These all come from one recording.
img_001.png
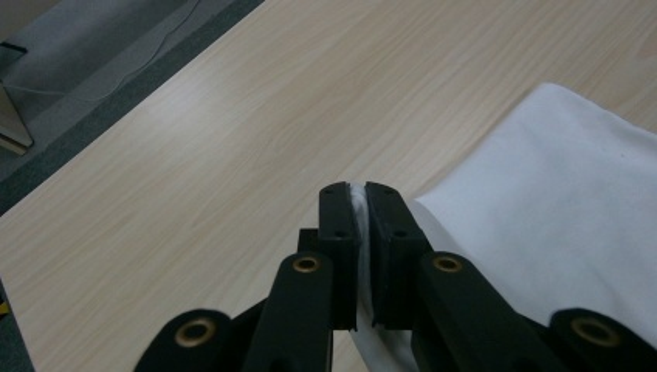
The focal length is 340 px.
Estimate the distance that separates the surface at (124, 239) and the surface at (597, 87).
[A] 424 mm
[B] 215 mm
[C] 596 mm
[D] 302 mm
A
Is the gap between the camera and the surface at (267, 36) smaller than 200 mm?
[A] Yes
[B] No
B
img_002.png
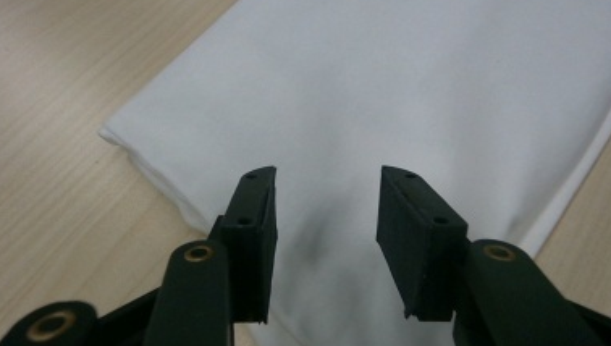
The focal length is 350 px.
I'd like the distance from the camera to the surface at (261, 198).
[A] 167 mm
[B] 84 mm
B
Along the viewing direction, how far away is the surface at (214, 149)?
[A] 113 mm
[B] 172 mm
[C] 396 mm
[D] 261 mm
B
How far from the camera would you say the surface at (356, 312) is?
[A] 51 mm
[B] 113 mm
B
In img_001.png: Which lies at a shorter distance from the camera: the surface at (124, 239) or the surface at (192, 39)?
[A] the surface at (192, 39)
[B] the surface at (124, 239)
B
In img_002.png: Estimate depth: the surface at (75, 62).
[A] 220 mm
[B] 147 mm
A
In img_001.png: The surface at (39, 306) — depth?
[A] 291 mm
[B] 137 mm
A
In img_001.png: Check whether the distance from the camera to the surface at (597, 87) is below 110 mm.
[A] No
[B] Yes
A
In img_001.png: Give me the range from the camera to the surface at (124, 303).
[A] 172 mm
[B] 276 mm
B
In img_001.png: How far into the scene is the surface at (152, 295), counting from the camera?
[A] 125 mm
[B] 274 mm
B
